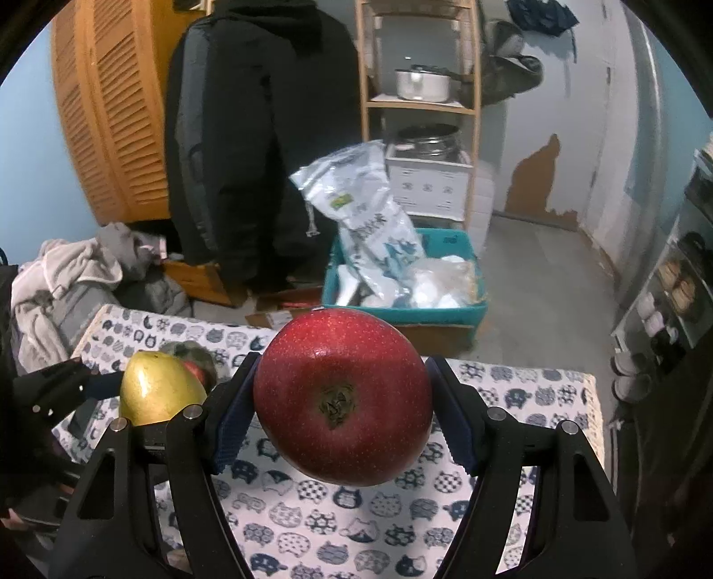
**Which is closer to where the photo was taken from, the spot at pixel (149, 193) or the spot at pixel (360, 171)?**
spot at pixel (360, 171)

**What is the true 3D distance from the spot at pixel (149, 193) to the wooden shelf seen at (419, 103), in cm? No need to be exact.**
87

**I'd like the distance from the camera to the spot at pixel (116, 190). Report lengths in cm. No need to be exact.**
73

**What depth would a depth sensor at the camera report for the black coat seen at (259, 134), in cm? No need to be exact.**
49

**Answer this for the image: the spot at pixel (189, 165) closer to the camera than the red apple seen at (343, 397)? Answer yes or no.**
No

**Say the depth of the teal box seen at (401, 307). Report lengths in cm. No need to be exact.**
53

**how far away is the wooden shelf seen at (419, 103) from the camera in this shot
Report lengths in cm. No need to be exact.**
55

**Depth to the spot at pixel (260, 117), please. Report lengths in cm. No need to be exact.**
47

